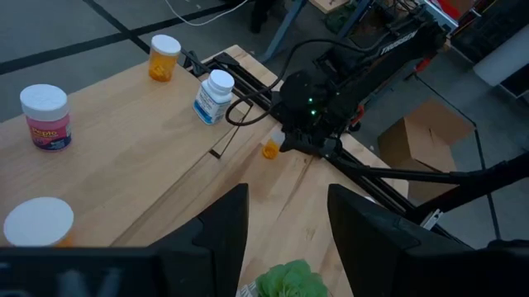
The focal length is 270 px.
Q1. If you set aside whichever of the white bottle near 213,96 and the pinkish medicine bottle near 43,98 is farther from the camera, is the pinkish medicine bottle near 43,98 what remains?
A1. Yes.

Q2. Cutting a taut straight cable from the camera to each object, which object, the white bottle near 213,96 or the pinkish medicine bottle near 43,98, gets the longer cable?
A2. The white bottle.

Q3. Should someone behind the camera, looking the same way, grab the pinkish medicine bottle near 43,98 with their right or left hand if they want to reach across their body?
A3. Right.

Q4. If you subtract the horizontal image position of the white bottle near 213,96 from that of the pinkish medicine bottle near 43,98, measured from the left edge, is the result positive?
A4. No.

